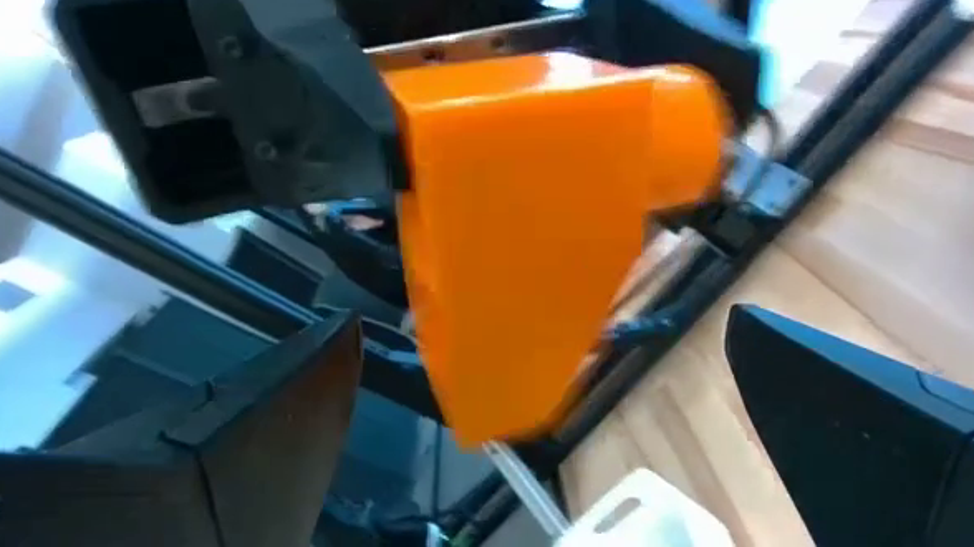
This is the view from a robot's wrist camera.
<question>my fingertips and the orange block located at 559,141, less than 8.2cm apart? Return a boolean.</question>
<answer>true</answer>
